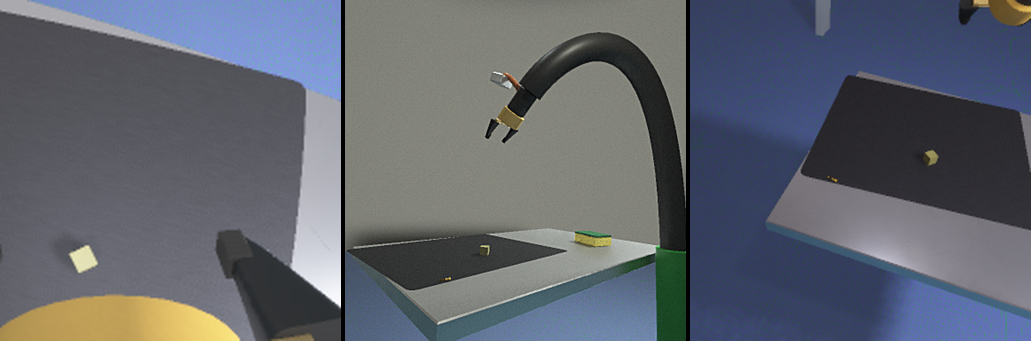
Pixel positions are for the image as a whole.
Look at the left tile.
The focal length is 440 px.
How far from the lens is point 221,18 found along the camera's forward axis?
157.1 cm

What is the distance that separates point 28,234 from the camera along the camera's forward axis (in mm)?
418

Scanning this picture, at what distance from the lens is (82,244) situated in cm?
42.6

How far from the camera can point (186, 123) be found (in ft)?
1.575

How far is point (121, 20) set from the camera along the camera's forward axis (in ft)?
4.898

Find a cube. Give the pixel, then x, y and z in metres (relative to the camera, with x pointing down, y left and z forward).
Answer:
(82, 258), at (0.083, 0.080, 0.404)
